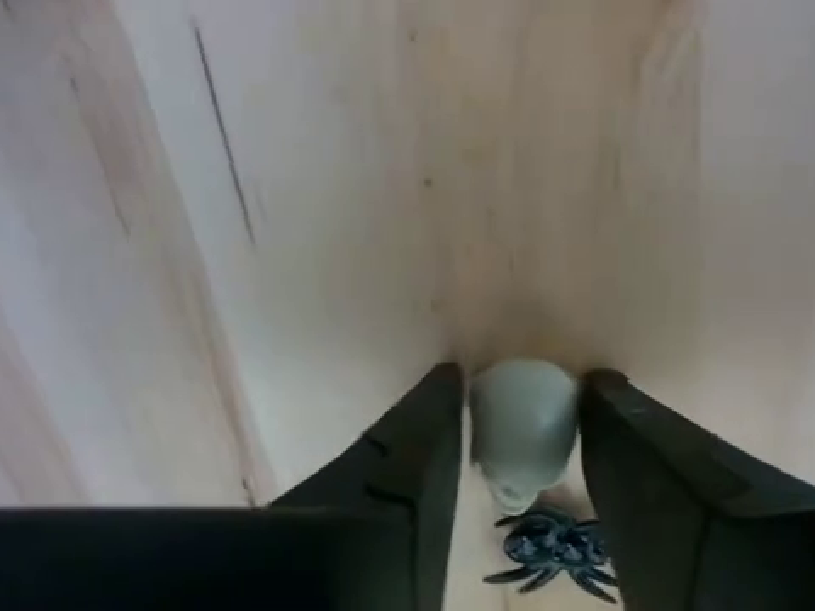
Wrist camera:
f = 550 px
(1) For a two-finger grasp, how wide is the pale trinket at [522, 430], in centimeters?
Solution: About 1.7 centimeters.
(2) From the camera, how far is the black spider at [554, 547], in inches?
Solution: 4.1 inches.
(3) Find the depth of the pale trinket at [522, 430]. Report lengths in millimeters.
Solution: Roughly 91 millimeters.
